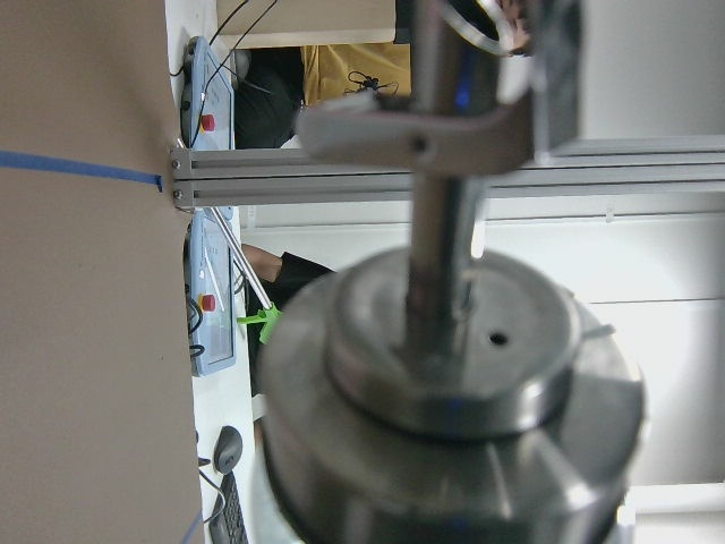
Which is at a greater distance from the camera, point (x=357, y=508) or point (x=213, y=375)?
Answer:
Point (x=213, y=375).
